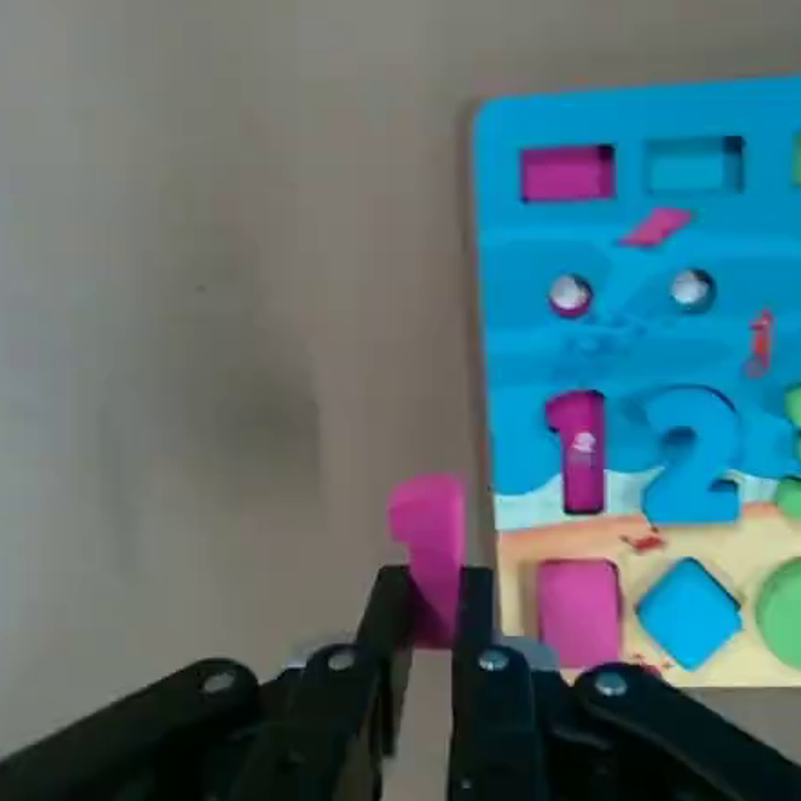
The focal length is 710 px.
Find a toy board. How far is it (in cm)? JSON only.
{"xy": [769, 290], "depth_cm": 18.7}
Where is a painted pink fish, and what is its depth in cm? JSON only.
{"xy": [664, 221], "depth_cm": 18.6}
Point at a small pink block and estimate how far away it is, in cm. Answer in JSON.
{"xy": [579, 593], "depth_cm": 20.8}
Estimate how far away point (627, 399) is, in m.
0.198
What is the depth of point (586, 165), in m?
0.186
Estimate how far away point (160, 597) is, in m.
0.233
